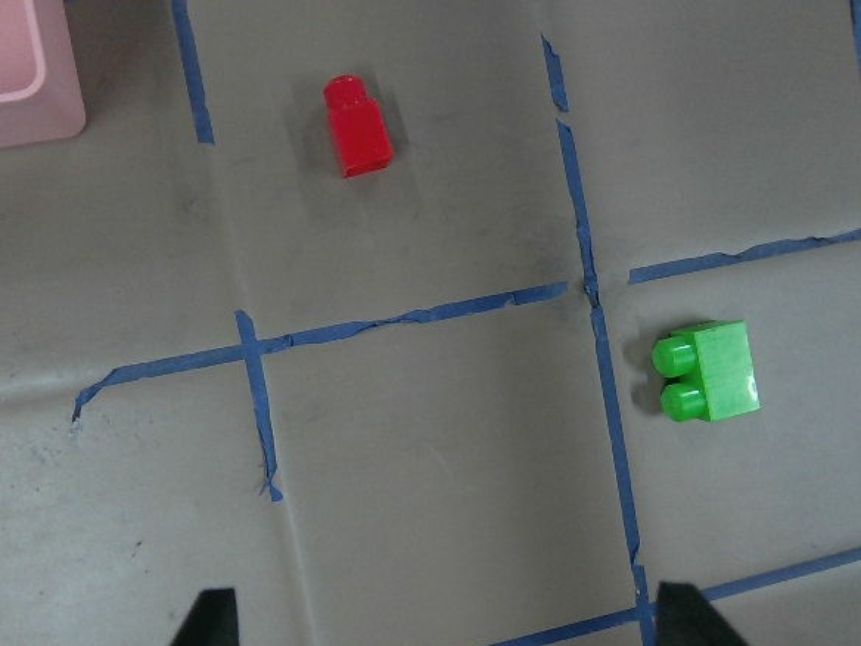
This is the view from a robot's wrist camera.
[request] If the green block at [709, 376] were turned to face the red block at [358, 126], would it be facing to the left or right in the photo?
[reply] left
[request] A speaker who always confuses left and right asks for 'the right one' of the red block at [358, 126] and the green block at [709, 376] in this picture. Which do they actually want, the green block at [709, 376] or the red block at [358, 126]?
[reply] the red block
